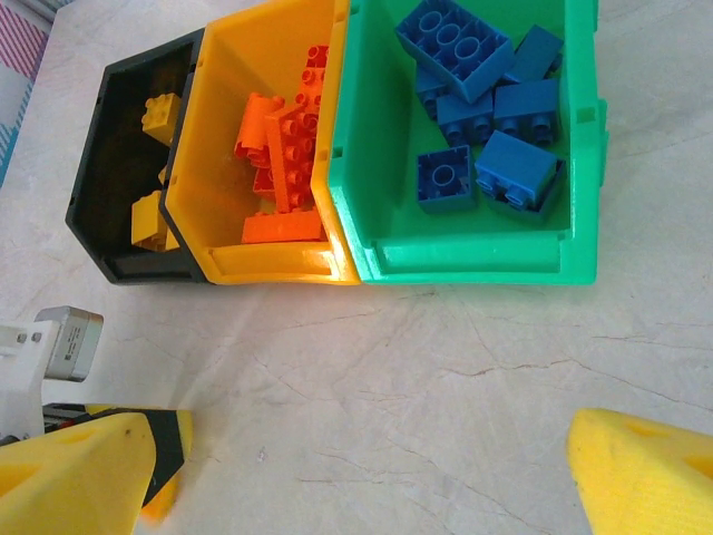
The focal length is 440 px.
Query: How far back is the surface at (97,308) relative to the green bin located at (368,167), as seen by the camera?
Result: 0.185 meters
Query: Depth reading at the black bin located at (109,139)?
Result: 0.364 meters
Query: i need the depth for the yellow-orange bin located at (217,112)
Result: 0.306 meters
Query: Give me the range from the camera to the surface at (401,138).
Result: 0.282 meters
Query: What distance is there between the yellow-orange bin located at (217,112) and the black bin located at (109,139)?
Result: 0.123 meters
Query: Length of the straight line joining the green bin located at (368,167) and the surface at (97,308)?
Result: 0.330 meters
Query: Who's farther from the camera here, the surface at (195,46) or the surface at (706,329)?
Result: the surface at (195,46)
